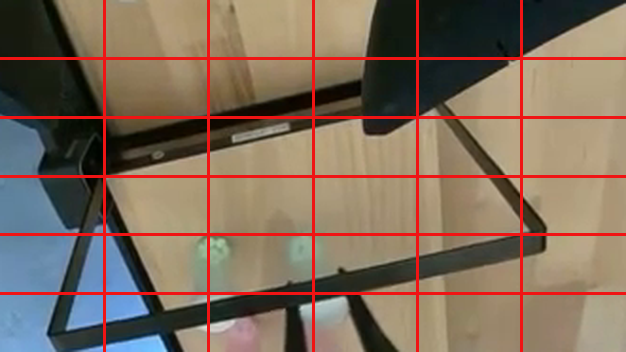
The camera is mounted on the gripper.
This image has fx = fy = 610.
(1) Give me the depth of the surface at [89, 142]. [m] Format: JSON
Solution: {"answer_m": 0.360}
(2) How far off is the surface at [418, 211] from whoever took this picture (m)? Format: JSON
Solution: {"answer_m": 0.405}
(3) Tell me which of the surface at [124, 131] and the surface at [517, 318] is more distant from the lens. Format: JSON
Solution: {"answer": "surface at [517, 318]"}
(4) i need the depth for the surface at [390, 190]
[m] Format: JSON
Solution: {"answer_m": 0.391}
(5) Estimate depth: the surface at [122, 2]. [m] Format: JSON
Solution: {"answer_m": 0.346}
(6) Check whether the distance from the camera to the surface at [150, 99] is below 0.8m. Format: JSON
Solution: {"answer": true}
